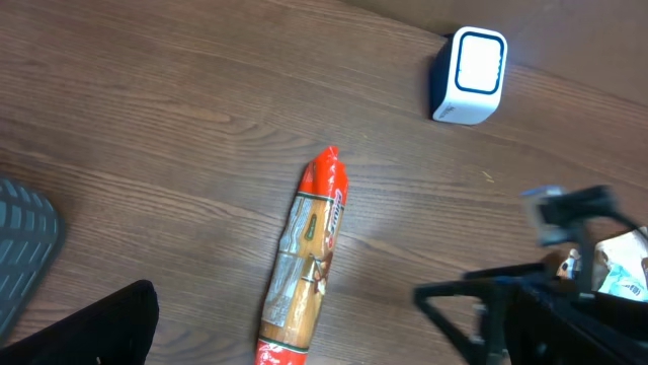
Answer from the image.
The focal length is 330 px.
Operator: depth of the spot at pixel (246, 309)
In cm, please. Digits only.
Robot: 41.5
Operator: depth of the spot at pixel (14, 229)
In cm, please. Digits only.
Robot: 29.9
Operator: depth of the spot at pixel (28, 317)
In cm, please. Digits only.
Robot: 37.2
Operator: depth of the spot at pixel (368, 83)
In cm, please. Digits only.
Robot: 52.2
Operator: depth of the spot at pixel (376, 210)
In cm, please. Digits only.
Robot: 47.8
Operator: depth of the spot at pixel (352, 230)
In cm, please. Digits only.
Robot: 46.4
